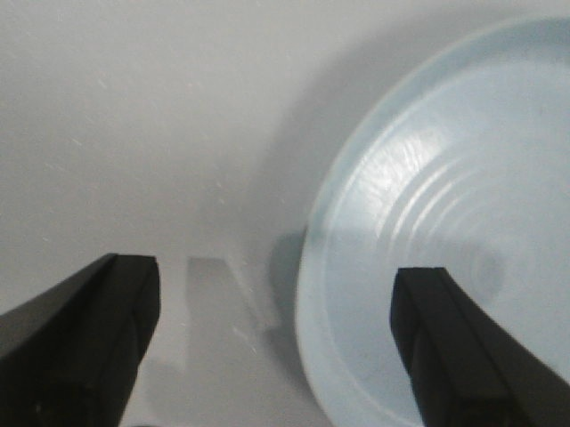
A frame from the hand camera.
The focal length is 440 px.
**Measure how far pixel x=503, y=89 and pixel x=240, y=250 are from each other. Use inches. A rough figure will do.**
5 in

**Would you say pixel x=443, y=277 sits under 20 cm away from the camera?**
yes

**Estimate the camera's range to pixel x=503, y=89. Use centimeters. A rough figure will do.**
16 cm

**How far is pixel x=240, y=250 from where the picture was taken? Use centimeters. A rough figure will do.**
16 cm

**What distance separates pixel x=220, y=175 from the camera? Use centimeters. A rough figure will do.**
15 cm

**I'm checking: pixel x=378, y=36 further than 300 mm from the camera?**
no

